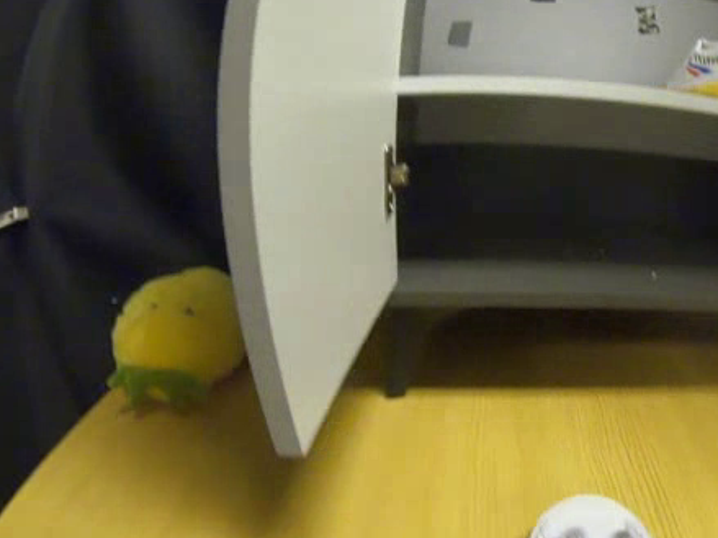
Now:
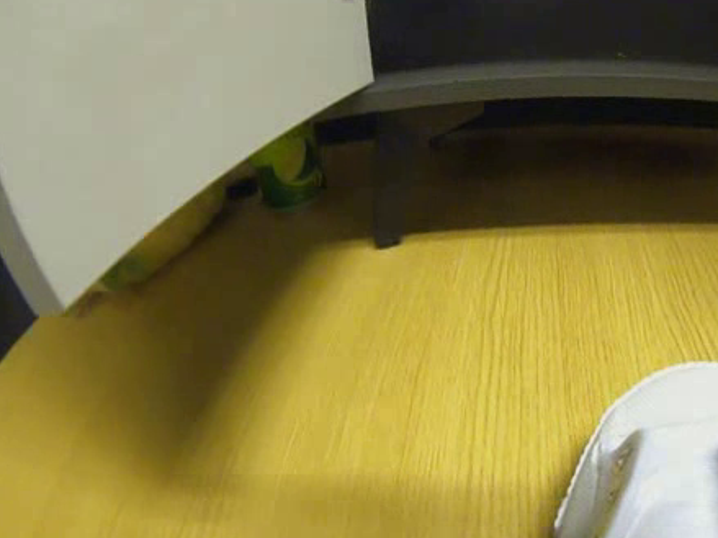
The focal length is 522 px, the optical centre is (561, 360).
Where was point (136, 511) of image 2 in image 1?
out of view
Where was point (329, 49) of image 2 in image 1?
[378, 263]
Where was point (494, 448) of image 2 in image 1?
[480, 536]
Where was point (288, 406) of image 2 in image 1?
[342, 505]
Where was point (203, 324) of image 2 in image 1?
[262, 441]
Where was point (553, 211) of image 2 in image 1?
[514, 375]
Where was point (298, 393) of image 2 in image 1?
[348, 497]
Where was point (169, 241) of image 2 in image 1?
[222, 368]
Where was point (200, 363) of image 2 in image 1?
[266, 470]
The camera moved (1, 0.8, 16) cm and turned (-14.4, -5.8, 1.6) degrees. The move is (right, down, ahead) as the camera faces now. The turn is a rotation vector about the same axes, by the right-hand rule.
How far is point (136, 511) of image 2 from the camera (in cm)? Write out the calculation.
Same point in image 1: out of view, so can't triangulate
Depth ≈ 18.2 cm
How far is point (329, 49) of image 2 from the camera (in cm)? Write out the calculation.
Same point in image 1: (378, 263)
Lens distortion: too large to triangulate
Depth ≈ 19.7 cm
